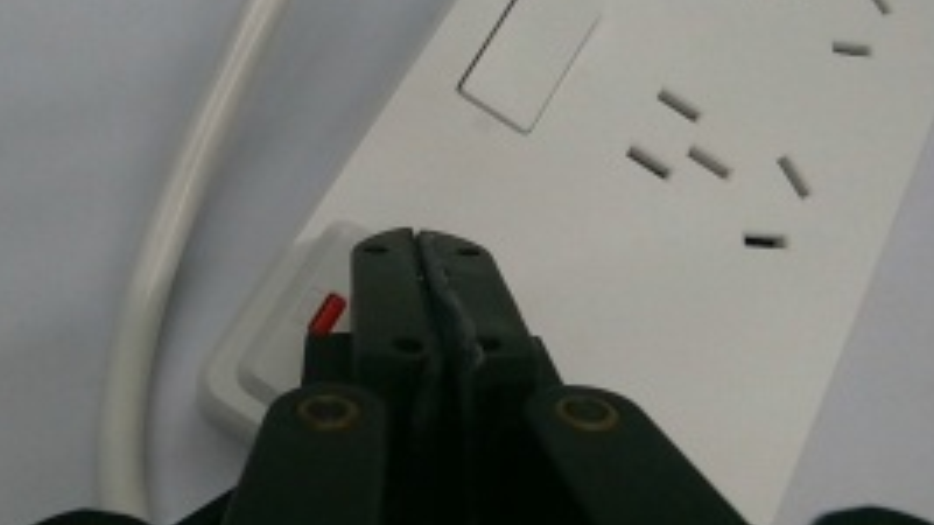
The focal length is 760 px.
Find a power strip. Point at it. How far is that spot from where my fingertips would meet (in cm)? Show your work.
Where the fingertips would meet: at (431, 304), depth ≈ 11.2 cm
Power strip: at (655, 124), depth ≈ 12.7 cm
Ahead = object depth - fingertip depth = 12.7 - 11.2 = 1.5 cm
Right of the fingertips ≈ 3.9 cm
Down from the fingertips ≈ -3.0 cm
Distance = sqrt(ahead^2 + right^2 + down^2) = sqrt(1.5^2 + 3.9^2 + (-3.0)^2) = 5.1 cm
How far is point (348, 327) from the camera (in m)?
0.103
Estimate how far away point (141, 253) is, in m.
0.124
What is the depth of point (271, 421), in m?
0.071
